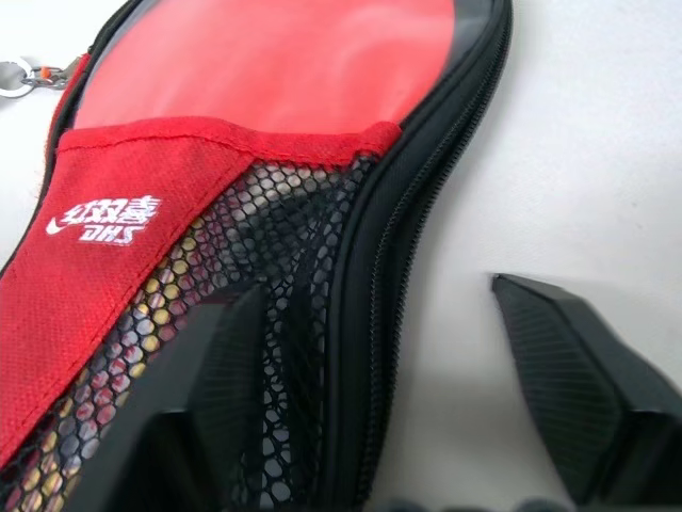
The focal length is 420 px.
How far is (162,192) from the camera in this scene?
11.7 centimetres

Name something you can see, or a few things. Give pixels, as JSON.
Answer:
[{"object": "black mesh pocket", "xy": [268, 245]}]

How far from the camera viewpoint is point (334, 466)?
0.080 metres

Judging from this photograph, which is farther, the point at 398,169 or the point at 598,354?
the point at 398,169

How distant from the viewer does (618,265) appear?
10.2cm

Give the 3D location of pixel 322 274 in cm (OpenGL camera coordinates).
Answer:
(-0.3, -0.4, -9.3)

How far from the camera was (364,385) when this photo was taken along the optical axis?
85 mm

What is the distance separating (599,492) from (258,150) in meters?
0.107

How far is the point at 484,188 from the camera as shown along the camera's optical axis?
0.120 metres

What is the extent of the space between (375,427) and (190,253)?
0.206ft

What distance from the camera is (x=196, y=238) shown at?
0.111 metres

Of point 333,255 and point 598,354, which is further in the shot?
point 333,255

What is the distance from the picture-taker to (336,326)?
0.087 meters

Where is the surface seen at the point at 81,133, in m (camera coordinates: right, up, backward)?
(-0.090, 0.044, -0.146)

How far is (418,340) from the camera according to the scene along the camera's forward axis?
0.340 ft

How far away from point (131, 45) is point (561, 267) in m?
0.185

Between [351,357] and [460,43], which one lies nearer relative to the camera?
[351,357]

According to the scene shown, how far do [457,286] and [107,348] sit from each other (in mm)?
88
